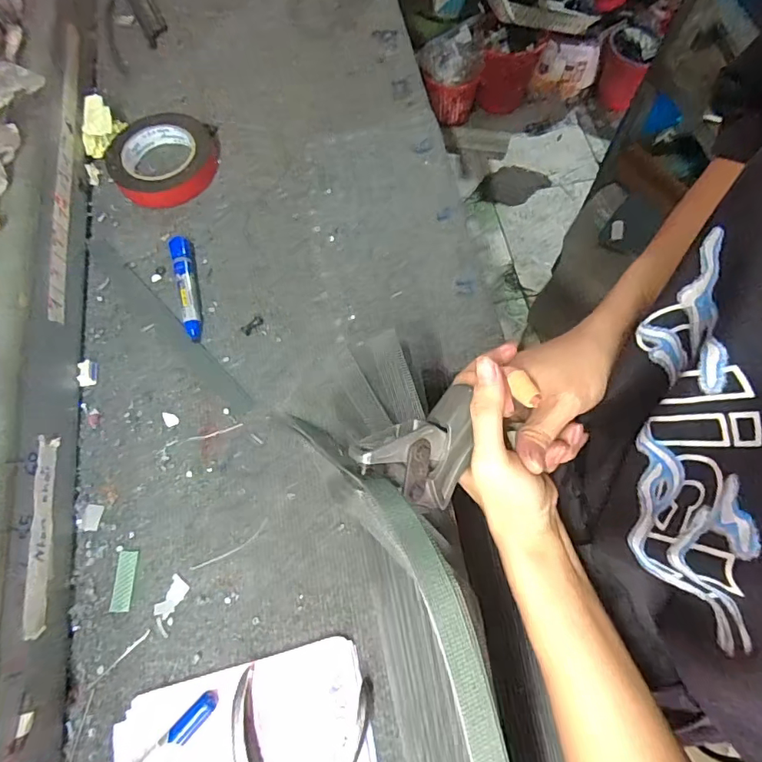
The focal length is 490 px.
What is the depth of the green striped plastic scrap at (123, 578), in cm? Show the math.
Edges: (129, 550), (118, 613)
True span across the view ≈ 5.3 cm
Span in pixels = √((129 - 118)² + (613 - 550)²) = 64 px
Depth = focal length × true span / span in pixels = 490 × 5.3 / 64 = 40.6 cm
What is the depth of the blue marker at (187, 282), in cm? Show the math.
Edges: (177, 235), (199, 342)
True span across the view ≈ 11.2 cm
Span in pixels = √((199 - 177)² + (342 - 235)²) = 109 px
Depth = focal length × true span / span in pixels = 490 × 11.2 / 109 = 50.3 cm
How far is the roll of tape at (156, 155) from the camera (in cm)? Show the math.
Edges: (104, 161), (220, 161)
True span across the view ≈ 13.3 cm
Span in pixels = 220 - 104 = 116 px
Depth = focal length × true span / span in pixels = 490 × 13.3 / 116 = 56.2 cm
